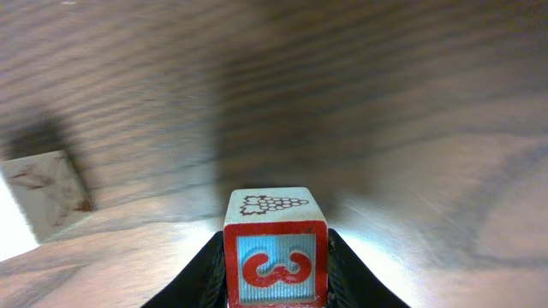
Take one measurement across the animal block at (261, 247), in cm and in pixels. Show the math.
Physical span ≈ 2.9 cm
Endpoints: (224, 248), (327, 247)
Apparent span = √((327 − 224)² + (248 − 247)²) = 103 px
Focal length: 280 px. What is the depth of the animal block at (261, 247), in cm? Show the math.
Depth = focal length × physical span / apparent span = 280 × 2.9 / 103 = 7.9 cm
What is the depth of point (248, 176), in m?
0.110
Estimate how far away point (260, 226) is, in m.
0.077
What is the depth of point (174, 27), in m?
0.103
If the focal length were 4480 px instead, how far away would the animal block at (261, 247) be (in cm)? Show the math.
Depth = focal length × physical span / apparent span = 4480 × 2.9 / 103 = 126.1 cm
